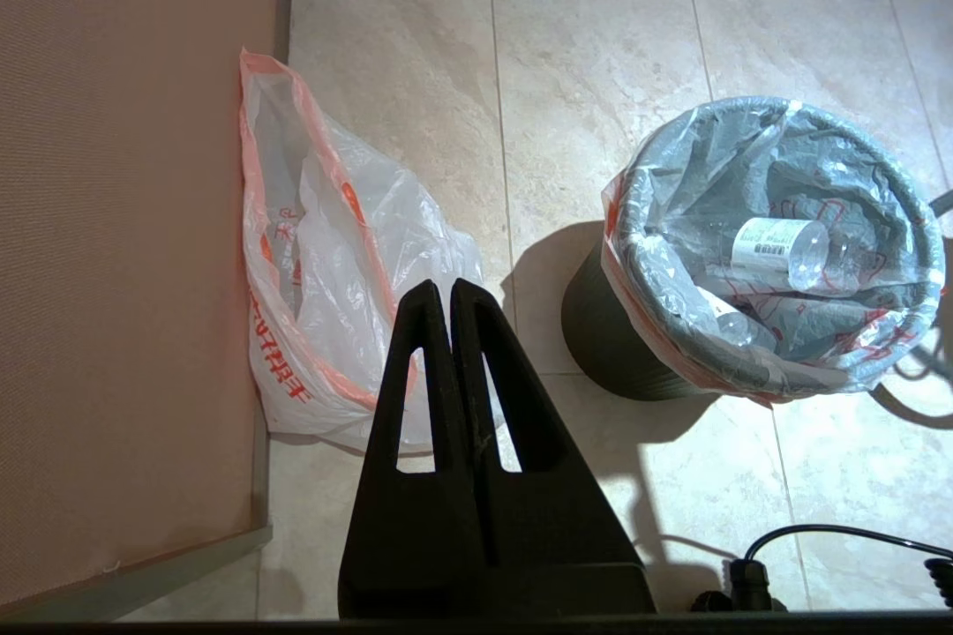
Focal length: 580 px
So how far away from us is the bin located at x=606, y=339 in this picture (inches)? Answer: Approximately 23.6 in.
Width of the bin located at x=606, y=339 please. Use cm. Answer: Approximately 26.5 cm.
